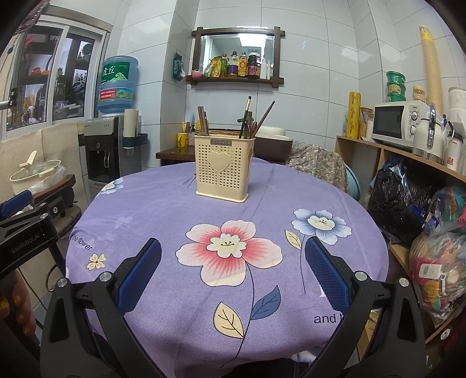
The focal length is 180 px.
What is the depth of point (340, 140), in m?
1.265
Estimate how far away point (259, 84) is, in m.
1.242
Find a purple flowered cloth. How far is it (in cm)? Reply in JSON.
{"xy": [233, 294], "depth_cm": 19.2}
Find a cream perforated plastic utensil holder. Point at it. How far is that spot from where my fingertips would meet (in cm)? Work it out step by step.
Where the fingertips would meet: at (234, 236), depth ≈ 12.9 cm
Cream perforated plastic utensil holder: at (224, 158), depth ≈ 41.4 cm
Ahead = object depth - fingertip depth = 41.4 - 12.9 = 28.5 cm
Right of the fingertips ≈ -2.2 cm
Down from the fingertips ≈ -10.5 cm
Total distance = sqrt(ahead^2 + right^2 + down^2) = sqrt(28.5^2 + (-2.2)^2 + (-10.5)^2) = 30.5 cm
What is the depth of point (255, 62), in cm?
108.8
